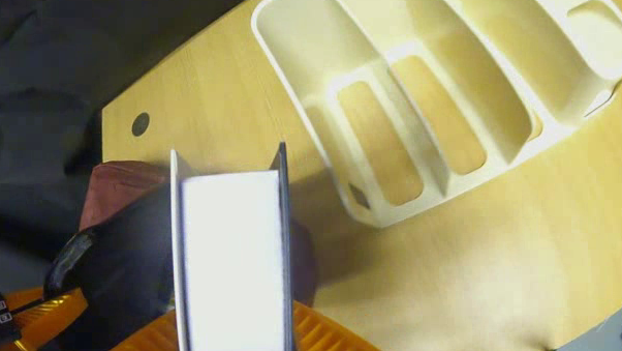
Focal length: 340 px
1. Could you estimate how far the spot at pixel [299, 323] is from the camera? (Unit: centimeters)
Somewhere near 11.8 cm.
2. What's the depth of the spot at pixel [416, 240] in this frame? (Unit: centimeters)
The depth is 36.5 cm.
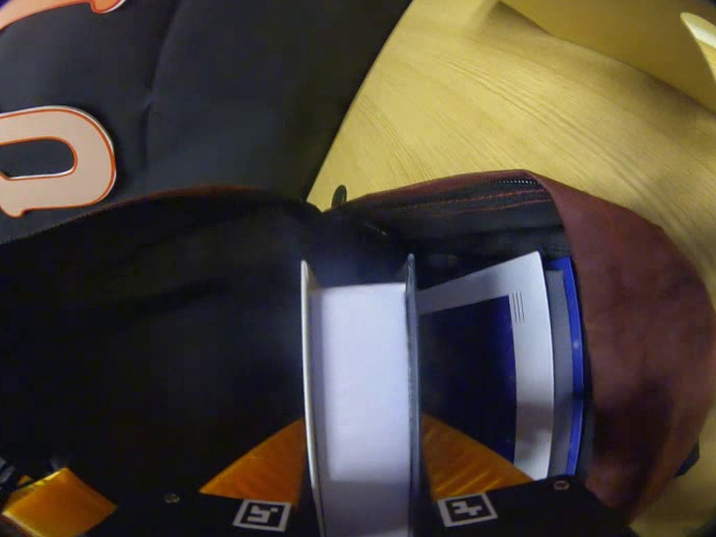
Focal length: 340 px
3. Could you estimate how far the spot at pixel [367, 450] is from the camera? (Unit: centimeters)
Somewhere near 9.5 cm.
4. What's the depth of the white book at [359, 413] in this frame? (Unit: centimeters)
The depth is 10.0 cm.
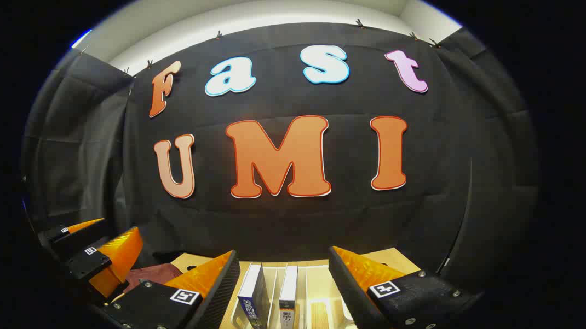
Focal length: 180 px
5. Could you estimate how far the spot at pixel [178, 201] is from the camera? (Unit: centimeters)
Somewhere near 69.2 cm.
6. What's the depth of the schoolbag at [151, 273] in this frame? (Unit: centimeters)
The depth is 35.1 cm.
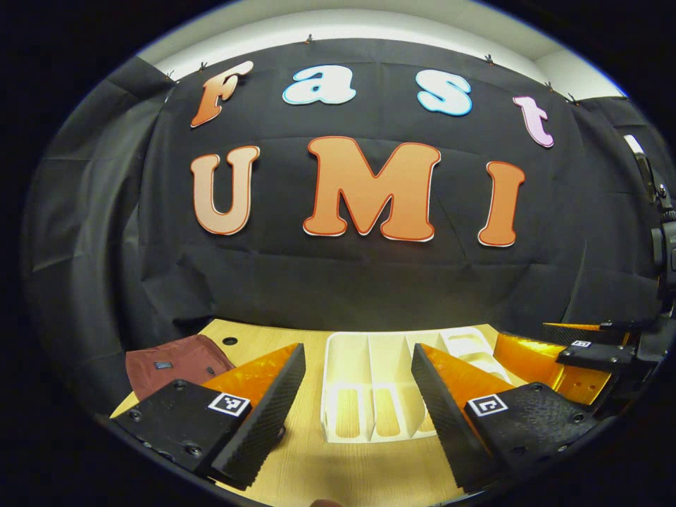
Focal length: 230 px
7. Could you estimate how far the spot at pixel [477, 191] is from the camera? (Unit: centimeters)
Somewhere near 22.5 cm.
8. What's the depth of the spot at pixel [366, 238] in this frame? (Unit: centimeters)
The depth is 26.3 cm.
